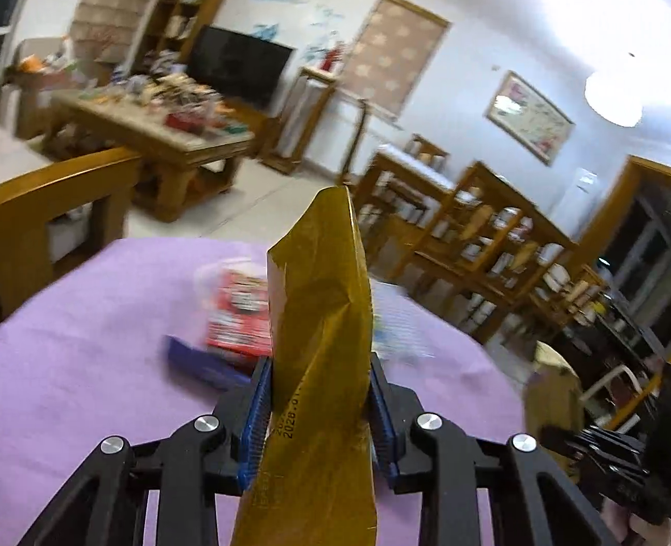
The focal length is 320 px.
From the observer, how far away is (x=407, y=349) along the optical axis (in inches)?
13.71

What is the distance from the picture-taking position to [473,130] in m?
3.120

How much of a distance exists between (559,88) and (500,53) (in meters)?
0.832

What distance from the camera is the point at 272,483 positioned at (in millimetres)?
81

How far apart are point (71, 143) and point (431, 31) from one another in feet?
11.812

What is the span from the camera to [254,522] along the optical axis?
0.077 meters

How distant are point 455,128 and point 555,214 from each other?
152.5cm

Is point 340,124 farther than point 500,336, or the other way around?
point 340,124

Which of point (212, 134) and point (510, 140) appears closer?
point (212, 134)

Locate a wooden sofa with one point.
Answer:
(15, 214)

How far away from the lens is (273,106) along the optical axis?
3097 millimetres

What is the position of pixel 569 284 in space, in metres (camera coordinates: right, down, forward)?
(2.317, 0.083, 2.549)

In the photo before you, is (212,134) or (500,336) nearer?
(212,134)

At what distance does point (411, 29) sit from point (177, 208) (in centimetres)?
314.2

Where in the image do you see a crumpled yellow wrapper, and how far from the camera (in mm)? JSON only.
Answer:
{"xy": [321, 333], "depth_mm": 89}

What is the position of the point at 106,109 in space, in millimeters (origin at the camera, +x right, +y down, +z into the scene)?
(-1307, -975, 1326)

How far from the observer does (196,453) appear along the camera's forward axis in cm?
5.9

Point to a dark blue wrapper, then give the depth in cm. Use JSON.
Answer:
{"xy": [207, 364], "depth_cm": 20.0}

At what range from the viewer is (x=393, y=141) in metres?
3.335

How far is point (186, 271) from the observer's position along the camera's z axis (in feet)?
0.924

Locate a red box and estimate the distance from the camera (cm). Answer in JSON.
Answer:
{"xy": [241, 315], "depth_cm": 23.8}

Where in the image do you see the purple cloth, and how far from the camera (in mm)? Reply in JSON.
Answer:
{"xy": [77, 354], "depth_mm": 162}
